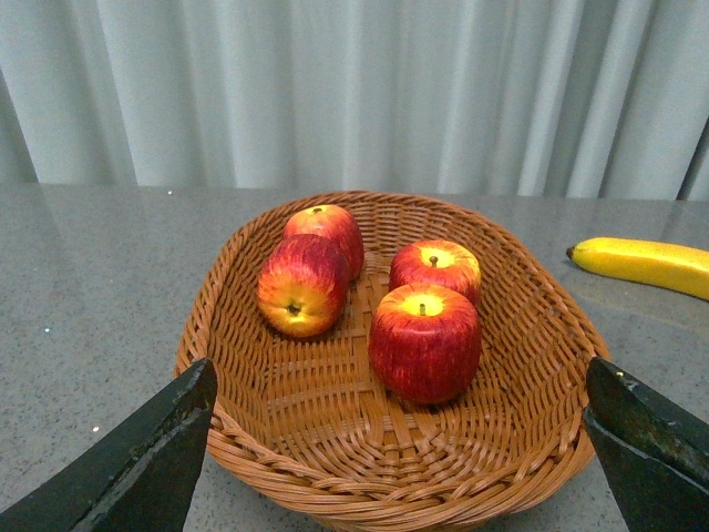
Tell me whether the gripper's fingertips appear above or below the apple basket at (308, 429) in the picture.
above
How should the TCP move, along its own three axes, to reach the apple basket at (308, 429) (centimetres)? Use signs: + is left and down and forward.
[3.5, 13.6, 9.7]
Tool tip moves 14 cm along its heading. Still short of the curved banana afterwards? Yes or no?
yes
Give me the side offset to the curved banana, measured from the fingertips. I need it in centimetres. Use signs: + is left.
-29.2
